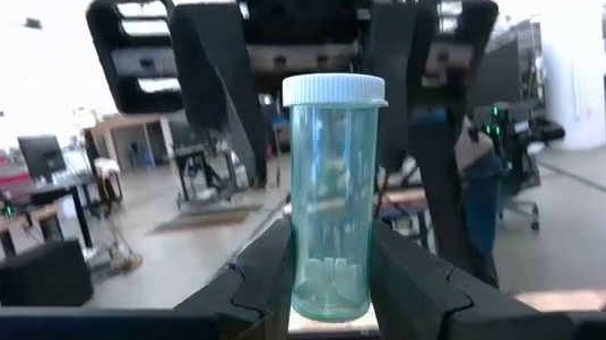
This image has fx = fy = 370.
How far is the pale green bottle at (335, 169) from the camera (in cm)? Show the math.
Actual span ≈ 6.0 cm
Endpoints: (335, 73), (335, 321)
Apparent span = 321 − 73 = 248 px
Depth = focal length × actual span ÷ apparent span = 370 × 6.0 ÷ 248 = 9.0 cm
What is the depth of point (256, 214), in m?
4.61
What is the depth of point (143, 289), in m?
3.05
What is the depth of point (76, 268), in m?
2.96
